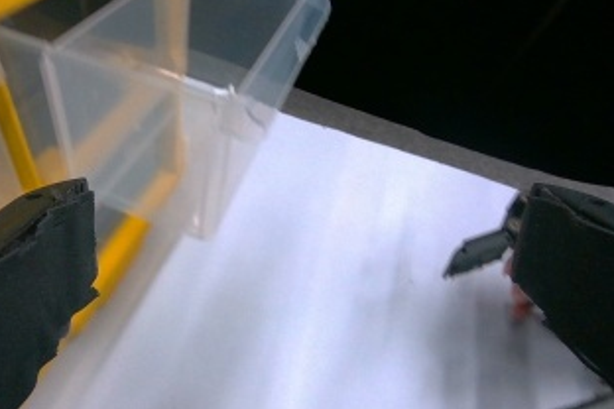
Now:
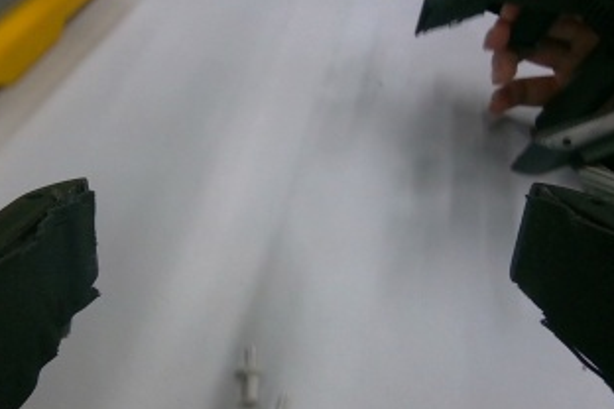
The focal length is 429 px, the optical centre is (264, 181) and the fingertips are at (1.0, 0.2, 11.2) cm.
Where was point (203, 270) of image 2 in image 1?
out of view
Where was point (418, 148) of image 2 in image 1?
[445, 347]
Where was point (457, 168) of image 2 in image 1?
[482, 371]
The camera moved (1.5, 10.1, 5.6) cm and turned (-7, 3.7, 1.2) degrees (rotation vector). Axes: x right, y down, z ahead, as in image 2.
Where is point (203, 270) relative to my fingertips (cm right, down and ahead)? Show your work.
In image 1: out of view, so can't triangulate
Estimated depth: about 19.5 cm
Right of the camera = (x - centre x) * depth / focal length = (203 - 264) * 19.5 / 429 = -2.8 cm
Down from the camera = (y - centre y) * depth / focal length = (270 - 181) * 19.5 / 429 = 4.0 cm
Offset = (right, down, depth) - fingertips = (-2.8, 4.0, 19.5) - (1.0, 0.2, 11.2) = (-3.8, 3.8, 8.3) cm
Between the fingers? no
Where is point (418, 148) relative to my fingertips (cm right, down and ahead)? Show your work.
In image 1: (445, 347)
Lens distortion: small
With the camera's turn undone = (445, 347) rotated by (7, -3.7, -1.2) degrees = (410, 283)
Shift in y = 283 - 148 = 135 px
Pixels from centre = 283 - 181 = 102 px
Depth = (focal length * move down - pixels from centre * move ahead) / shift = (429 * 10.1 - 102 * 5.6) / 135 = (4332.9 - 571.2) / 135 = 3761.7 / 135 = 27.9 cm
Right of the camera = (x - centre x) * depth / focal length = (418 - 264) * 27.9 / 429 = 10.0 cm
Down from the camera = (y - centre y) * depth / focal length = (148 - 181) * 27.9 / 429 = -2.1 cm
Offset = (right, down, depth) - fingertips = (10.0, -2.1, 27.9) - (1.0, 0.2, 11.2) = (9.0, -2.3, 16.7) cm
Between the fingers? no
